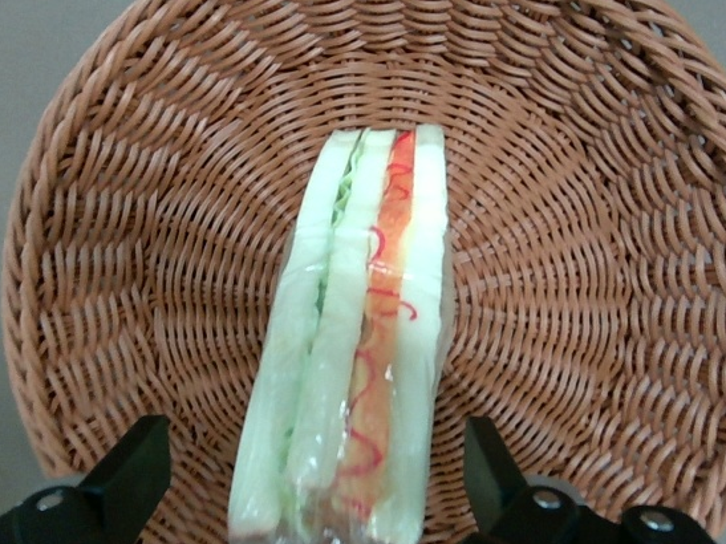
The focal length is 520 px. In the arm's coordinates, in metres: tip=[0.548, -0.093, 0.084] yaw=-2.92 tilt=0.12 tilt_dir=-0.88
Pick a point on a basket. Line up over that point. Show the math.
Basket: pixel (613, 179)
Spot straight below the gripper: (321, 425)
Gap right in the image ≈ 0.118 m
Gap up in the image ≈ 0.083 m
Image right, in the arm's axes = (cos(yaw), sin(yaw)) = (cos(-2.92), sin(-2.92)) = (-0.976, -0.220)
Image up, in the arm's axes = (-sin(yaw), cos(yaw)) = (0.220, -0.976)
Move = gap right × image right + gap up × image up = 0.118 × (-0.976, -0.220) + 0.083 × (0.220, -0.976) = (-0.097, -0.107) m
Target = tip + move = (0.548, -0.093) + (-0.097, -0.107) = (0.451, -0.200) m
Distance to move = √((-0.097)² + (-0.107)²) = 0.144 m
Lined up already (within 0.02 m)? 0.144 ≥ 0.02, so no
